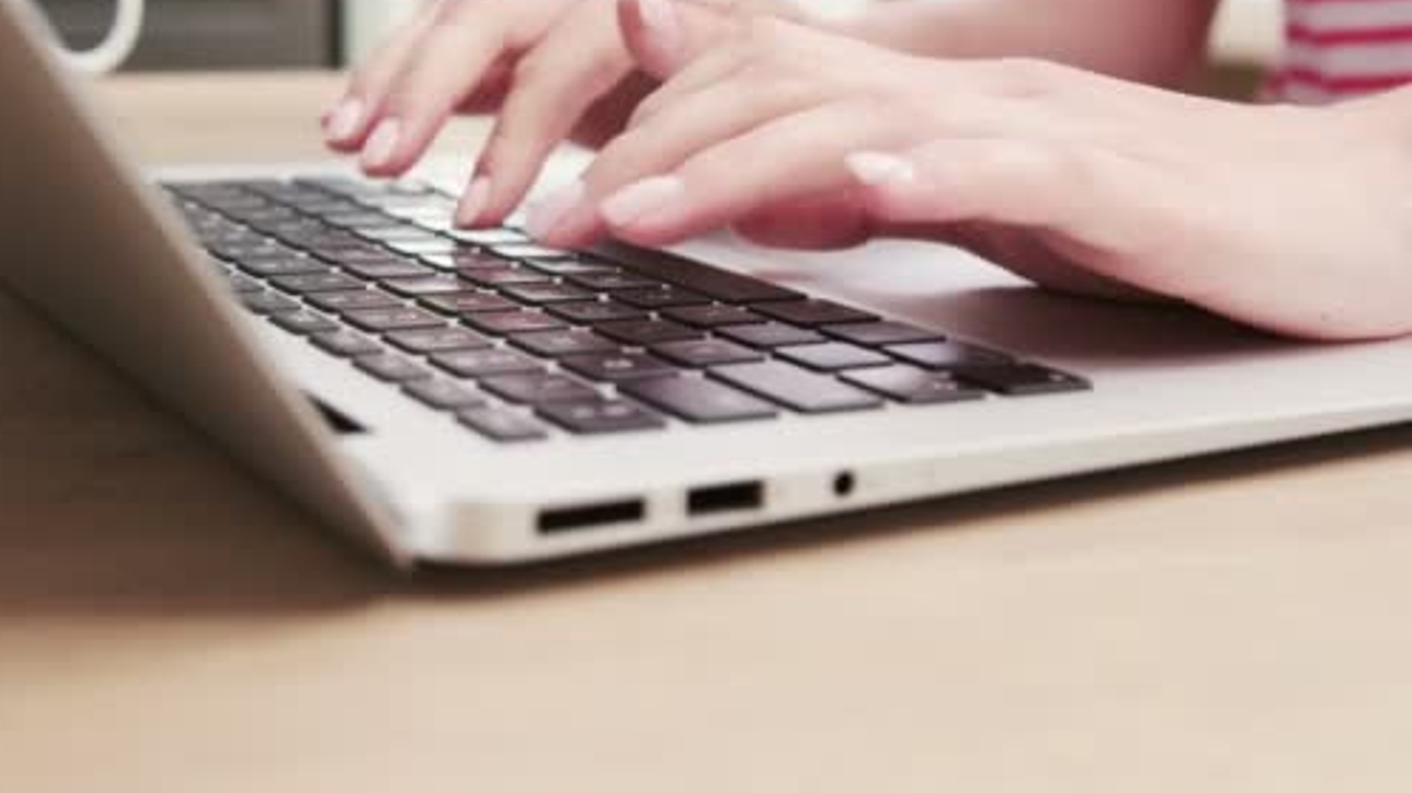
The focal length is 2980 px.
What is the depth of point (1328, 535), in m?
0.564
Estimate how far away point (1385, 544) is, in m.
0.560
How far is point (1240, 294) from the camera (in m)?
0.643
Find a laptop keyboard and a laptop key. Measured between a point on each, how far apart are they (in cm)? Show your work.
Laptop keyboard: at (566, 322), depth ≈ 64.2 cm
Laptop key: at (697, 277), depth ≈ 70.4 cm
Gap across the image ≈ 3.3 cm
Depth gap = 70.4 - 64.2 = 6.2 cm
Total distance = √(gap across the image² + depth gap²) = √(3.3² + 6.2²) = 7.0 cm
